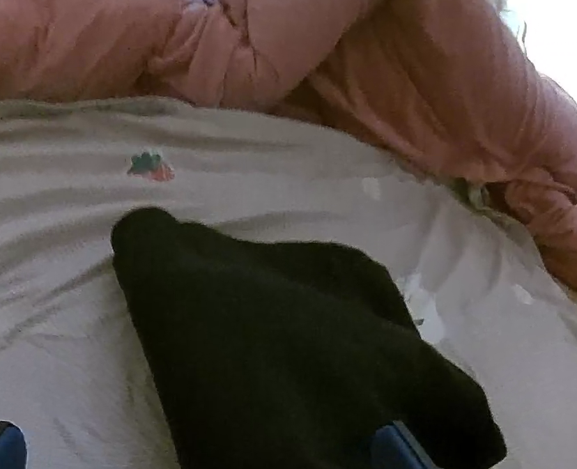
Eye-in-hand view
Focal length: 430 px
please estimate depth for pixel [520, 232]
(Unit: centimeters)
63.4 cm

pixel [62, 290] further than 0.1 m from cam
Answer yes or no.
Yes

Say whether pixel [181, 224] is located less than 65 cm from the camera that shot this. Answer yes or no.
Yes

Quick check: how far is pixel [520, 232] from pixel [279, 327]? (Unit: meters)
0.569 m

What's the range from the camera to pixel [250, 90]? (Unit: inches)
21.6 in

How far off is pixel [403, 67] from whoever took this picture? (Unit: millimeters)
600 mm

